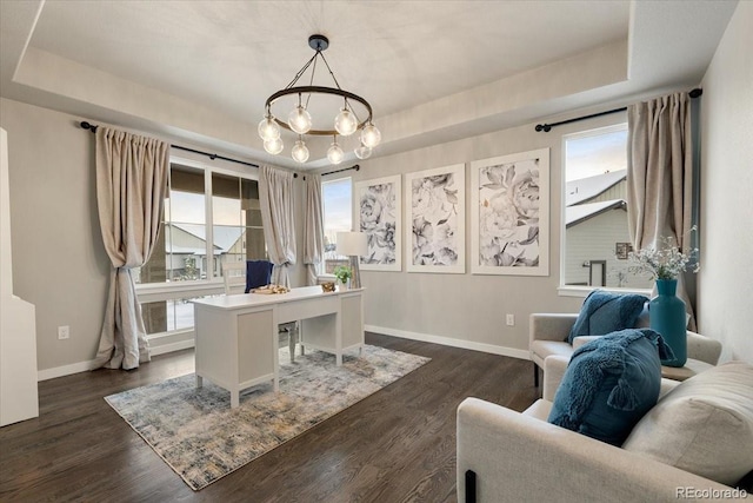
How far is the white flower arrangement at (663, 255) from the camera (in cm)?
192.9
